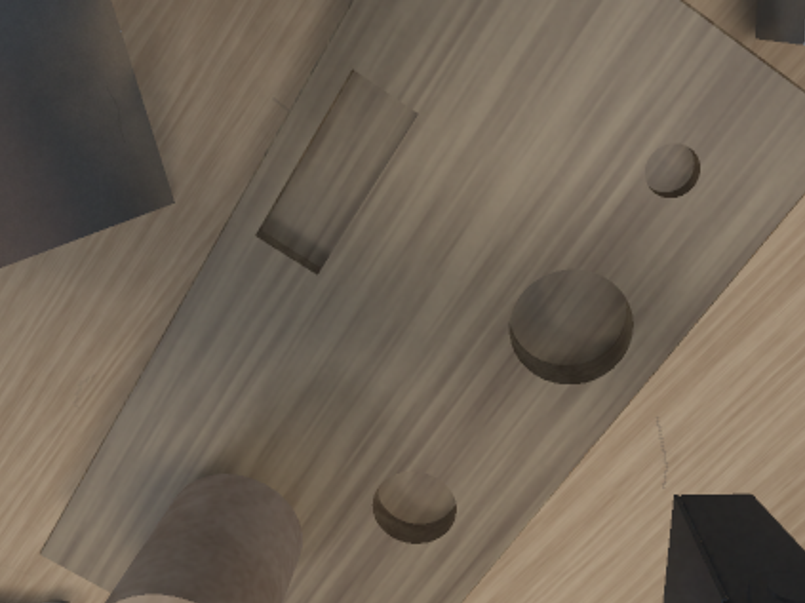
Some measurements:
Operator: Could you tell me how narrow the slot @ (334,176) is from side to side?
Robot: 14 mm.
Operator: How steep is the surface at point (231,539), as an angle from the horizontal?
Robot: 90 deg.
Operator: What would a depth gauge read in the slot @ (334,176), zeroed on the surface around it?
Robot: 5 mm.
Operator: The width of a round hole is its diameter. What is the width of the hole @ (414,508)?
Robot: 19 mm.
